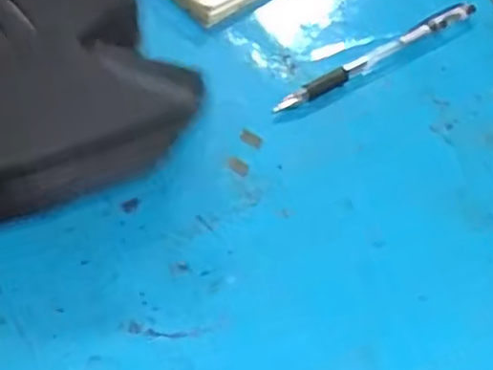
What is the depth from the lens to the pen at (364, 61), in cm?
42.5
